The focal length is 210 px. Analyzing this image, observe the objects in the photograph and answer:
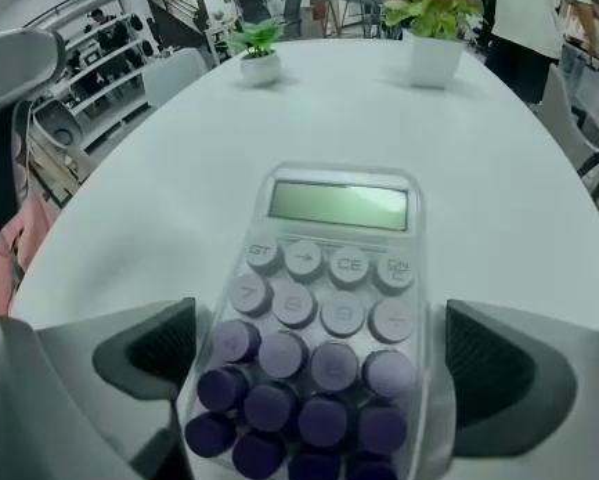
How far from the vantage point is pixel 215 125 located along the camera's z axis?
22.1 centimetres

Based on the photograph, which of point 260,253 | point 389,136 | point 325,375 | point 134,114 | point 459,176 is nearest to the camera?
point 325,375

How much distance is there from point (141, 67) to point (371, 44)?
367.9 cm

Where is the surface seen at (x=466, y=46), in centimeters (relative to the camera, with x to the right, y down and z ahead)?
(385.4, -429.5, 265.6)

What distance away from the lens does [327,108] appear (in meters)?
0.202

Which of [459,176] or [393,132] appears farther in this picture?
[393,132]

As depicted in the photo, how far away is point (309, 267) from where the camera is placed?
91mm

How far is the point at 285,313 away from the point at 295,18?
19.421 feet

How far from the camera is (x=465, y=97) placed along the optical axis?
7.40 inches

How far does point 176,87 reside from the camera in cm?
176.8

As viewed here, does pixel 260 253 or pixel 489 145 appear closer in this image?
pixel 260 253

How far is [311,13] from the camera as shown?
318.8cm

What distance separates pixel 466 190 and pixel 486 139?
9.0 cm

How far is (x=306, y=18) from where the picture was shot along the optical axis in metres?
3.337

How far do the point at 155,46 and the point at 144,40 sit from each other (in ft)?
0.753

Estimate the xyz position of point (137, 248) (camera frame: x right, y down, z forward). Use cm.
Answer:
(-12.8, 1.1, 14.6)

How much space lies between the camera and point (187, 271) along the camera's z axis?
0.426 feet

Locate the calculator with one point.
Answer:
(325, 316)
